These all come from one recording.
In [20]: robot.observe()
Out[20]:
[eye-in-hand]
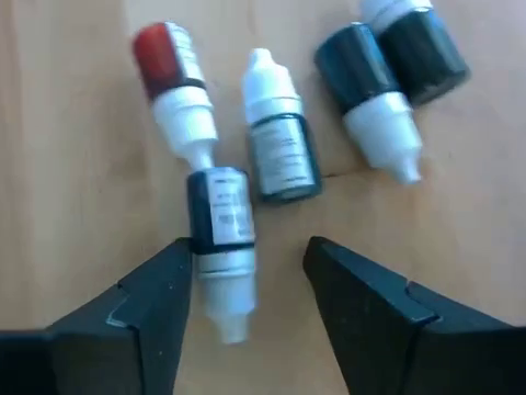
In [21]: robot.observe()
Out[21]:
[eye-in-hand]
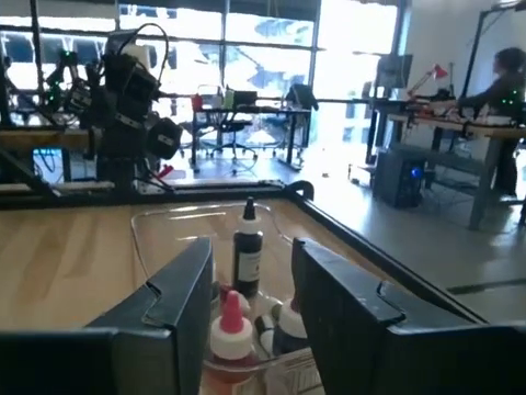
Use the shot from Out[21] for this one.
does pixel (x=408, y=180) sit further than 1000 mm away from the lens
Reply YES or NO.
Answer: YES
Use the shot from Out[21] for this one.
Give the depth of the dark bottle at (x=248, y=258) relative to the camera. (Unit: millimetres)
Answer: 422
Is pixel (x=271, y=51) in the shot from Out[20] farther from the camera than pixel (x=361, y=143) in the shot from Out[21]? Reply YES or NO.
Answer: NO
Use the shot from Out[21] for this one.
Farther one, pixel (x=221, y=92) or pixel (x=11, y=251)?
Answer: pixel (x=221, y=92)
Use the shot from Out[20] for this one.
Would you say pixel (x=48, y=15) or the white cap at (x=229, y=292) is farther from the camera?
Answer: pixel (x=48, y=15)
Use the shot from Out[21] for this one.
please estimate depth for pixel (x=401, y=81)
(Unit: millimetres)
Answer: 4231
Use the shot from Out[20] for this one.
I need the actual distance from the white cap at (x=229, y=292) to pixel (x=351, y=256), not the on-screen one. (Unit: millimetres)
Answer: 33
